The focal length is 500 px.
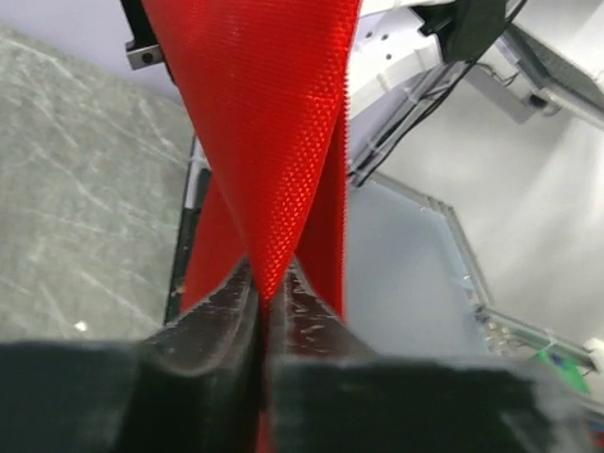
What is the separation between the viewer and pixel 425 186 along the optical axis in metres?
1.087

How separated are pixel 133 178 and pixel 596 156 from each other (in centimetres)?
99.9

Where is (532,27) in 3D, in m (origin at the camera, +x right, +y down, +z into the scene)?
(0.410, -0.353, 0.872)

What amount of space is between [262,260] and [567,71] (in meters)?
0.790

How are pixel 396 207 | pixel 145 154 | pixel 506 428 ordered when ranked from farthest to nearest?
pixel 396 207
pixel 145 154
pixel 506 428

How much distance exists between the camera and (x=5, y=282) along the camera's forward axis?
1.403 feet

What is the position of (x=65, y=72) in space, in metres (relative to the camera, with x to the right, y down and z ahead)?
(-0.322, -0.210, 0.664)

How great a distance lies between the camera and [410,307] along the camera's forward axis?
74.4 centimetres

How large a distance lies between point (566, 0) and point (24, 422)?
1025 millimetres

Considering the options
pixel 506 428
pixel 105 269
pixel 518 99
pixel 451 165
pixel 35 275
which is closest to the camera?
pixel 506 428

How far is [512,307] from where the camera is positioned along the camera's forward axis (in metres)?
1.460

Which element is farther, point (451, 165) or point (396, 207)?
point (451, 165)

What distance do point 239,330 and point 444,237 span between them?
93.0cm

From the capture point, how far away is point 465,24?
0.447 meters

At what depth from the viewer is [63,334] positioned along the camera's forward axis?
426 millimetres

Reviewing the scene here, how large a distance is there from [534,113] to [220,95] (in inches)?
32.34

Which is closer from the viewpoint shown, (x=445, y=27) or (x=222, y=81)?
(x=222, y=81)

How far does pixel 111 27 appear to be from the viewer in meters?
0.714

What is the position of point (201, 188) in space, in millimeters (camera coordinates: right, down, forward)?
(-132, -50, 654)

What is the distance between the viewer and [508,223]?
3.971 feet

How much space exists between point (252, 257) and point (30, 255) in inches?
16.66

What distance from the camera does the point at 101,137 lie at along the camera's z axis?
618mm

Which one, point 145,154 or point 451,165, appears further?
point 451,165
